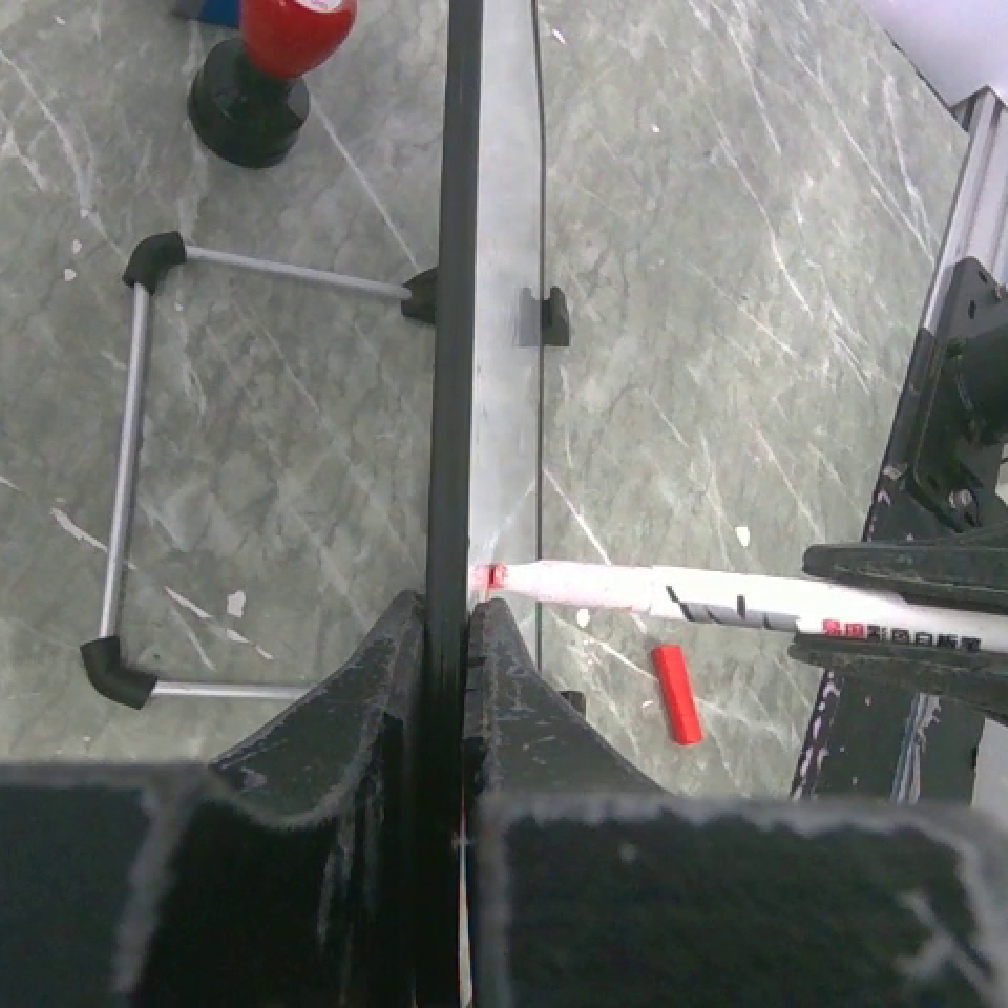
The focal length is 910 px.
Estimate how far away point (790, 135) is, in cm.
53.4
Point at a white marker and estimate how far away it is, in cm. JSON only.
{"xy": [813, 607], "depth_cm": 16.5}
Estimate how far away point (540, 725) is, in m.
0.091
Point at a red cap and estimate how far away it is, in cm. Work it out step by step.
Location: (664, 656)
Edge pixels: (664, 646), (690, 743)
Apparent size = sqrt((690 - 664)**2 + (743 - 646)**2) = 100 px
Actual size ~ 4.1 cm
Distance = focal length * actual size / apparent size = 910 * 4.1 / 100 = 37.3 cm
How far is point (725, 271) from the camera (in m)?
0.472
